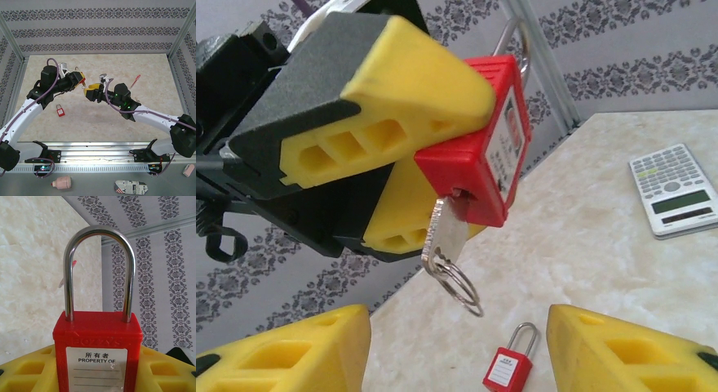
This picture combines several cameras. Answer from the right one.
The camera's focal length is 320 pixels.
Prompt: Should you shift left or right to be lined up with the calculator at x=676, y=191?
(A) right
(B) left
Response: A

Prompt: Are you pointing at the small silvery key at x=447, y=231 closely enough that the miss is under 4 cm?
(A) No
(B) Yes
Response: B

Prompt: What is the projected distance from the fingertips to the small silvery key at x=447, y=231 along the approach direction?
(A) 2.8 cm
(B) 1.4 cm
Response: B

